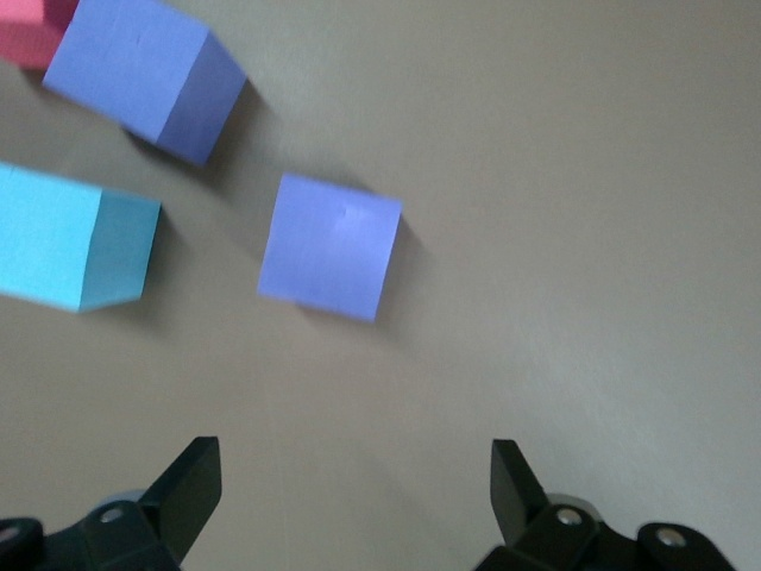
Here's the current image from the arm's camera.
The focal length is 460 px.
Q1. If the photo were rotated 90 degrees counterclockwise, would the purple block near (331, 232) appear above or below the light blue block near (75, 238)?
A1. above

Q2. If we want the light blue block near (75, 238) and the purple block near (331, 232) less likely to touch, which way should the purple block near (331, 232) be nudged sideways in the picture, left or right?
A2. right

